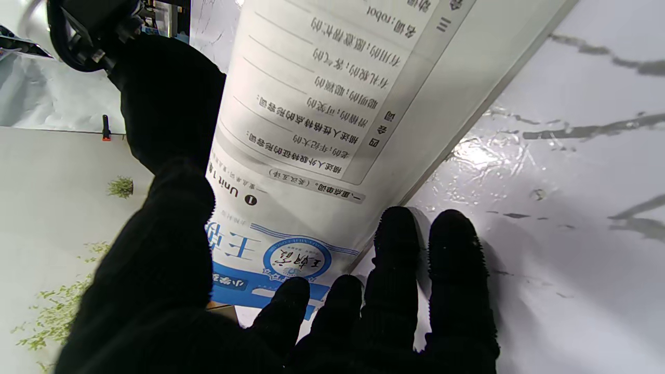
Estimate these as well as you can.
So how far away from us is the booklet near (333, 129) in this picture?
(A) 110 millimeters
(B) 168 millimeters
A
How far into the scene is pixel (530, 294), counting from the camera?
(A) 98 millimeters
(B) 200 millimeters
A
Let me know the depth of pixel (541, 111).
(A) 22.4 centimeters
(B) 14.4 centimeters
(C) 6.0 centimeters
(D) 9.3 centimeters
D
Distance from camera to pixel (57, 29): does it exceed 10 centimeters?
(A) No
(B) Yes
B
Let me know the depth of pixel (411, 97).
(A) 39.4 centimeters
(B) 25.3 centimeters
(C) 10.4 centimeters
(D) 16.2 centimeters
C
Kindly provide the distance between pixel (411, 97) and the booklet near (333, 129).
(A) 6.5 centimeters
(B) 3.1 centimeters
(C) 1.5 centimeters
B
